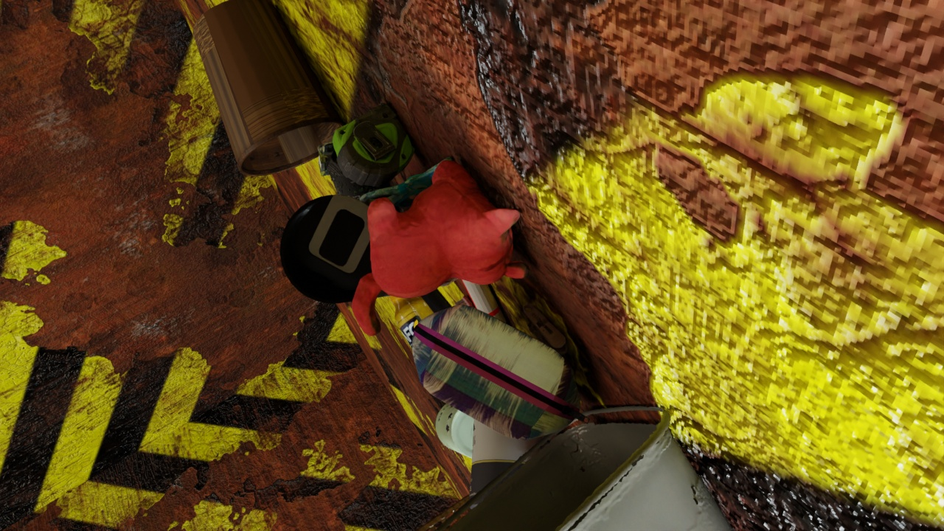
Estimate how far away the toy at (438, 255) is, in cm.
46.4
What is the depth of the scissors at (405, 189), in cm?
56.2
